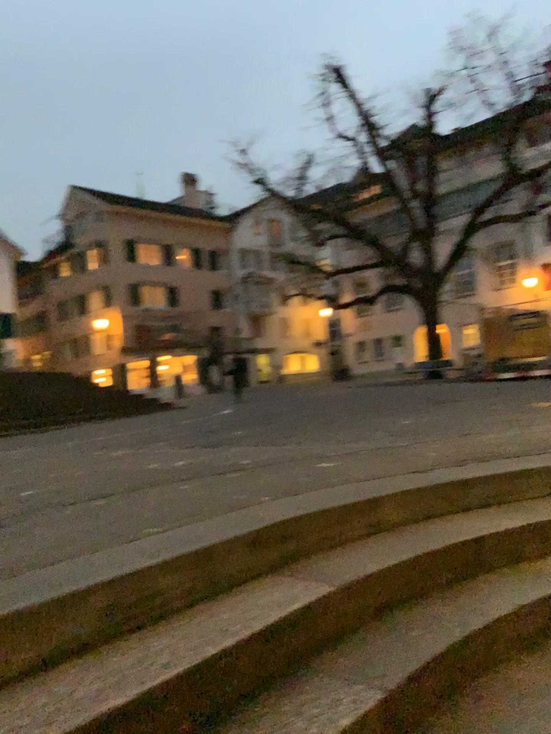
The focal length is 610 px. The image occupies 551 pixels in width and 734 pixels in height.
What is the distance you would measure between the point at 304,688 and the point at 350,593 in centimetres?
43

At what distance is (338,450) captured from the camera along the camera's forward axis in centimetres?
458

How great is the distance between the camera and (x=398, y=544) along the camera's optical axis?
244 centimetres

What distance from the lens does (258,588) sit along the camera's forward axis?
2.02m

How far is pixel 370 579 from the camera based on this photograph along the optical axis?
2.10 metres

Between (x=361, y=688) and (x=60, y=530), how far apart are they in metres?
1.32

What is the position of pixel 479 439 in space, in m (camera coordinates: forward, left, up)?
(4.36, -1.46, -0.57)

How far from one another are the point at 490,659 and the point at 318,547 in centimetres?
72

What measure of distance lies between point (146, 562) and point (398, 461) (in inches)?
85.9

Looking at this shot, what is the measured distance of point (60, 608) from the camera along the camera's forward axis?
1.57m

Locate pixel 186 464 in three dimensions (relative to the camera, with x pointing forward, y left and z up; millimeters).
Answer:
(4504, 644, -776)

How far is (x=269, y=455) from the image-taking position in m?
4.60

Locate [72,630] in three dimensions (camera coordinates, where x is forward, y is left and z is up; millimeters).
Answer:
(1567, 518, -695)

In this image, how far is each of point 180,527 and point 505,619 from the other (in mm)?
1148

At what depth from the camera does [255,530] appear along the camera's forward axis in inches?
84.1

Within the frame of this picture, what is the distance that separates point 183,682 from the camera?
4.93ft

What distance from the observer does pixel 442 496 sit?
113 inches
